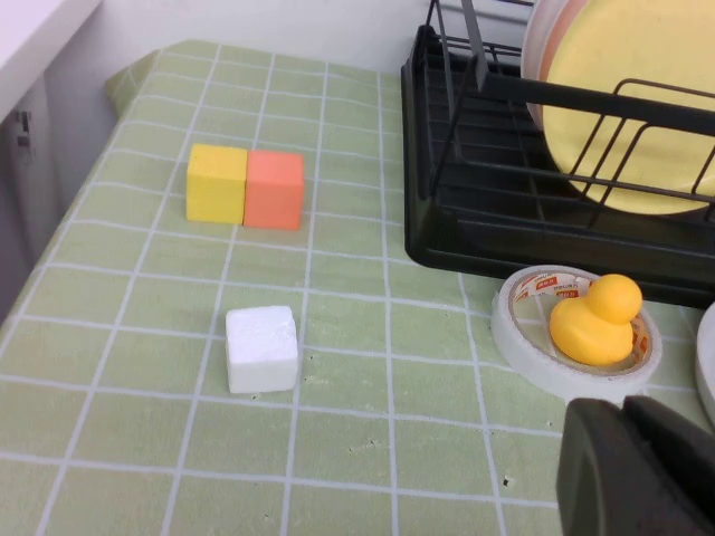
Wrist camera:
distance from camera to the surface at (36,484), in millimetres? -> Its depth is about 301 millimetres.
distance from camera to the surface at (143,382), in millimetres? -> Its depth is about 351 millimetres.
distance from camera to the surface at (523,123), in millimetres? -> Its depth is about 606 millimetres.
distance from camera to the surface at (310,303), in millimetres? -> Its depth is about 414 millimetres.
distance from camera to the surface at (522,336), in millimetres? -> Its depth is about 391 millimetres.
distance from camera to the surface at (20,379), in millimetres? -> Its depth is about 341 millimetres.
